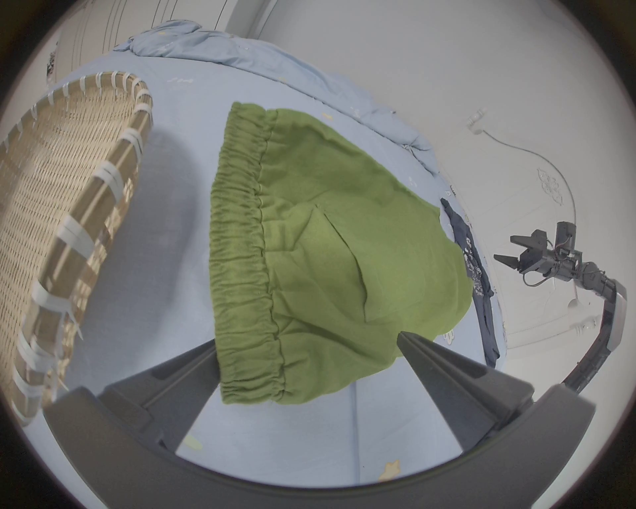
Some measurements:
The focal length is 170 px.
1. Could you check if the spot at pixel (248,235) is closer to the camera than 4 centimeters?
No
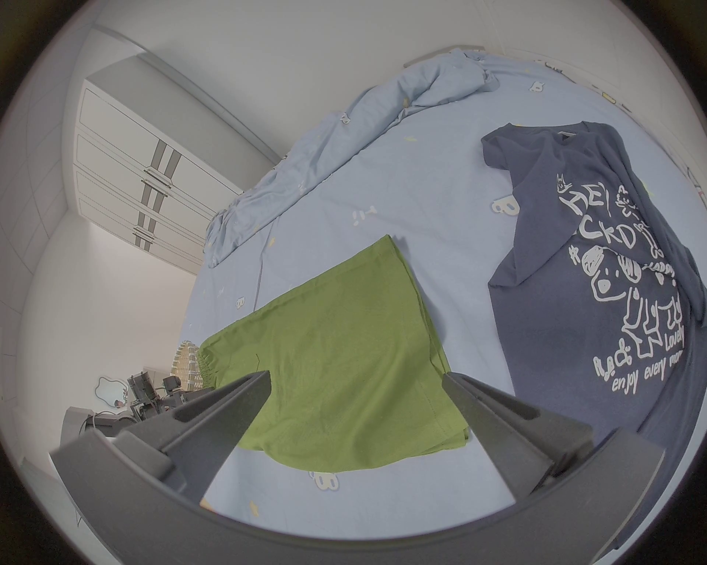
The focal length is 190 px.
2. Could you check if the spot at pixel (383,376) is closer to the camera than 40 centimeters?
Yes
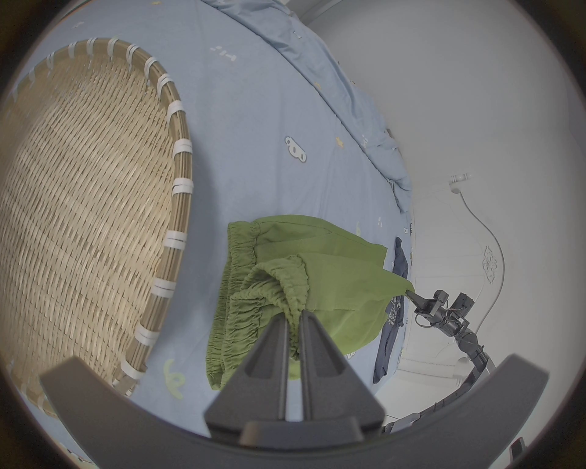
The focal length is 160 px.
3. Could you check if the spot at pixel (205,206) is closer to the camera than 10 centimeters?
No
